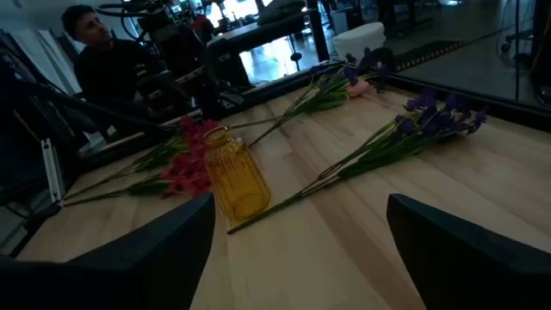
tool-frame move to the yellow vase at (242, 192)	left by 5.3 cm, down by 10.1 cm, forward by 20.0 cm
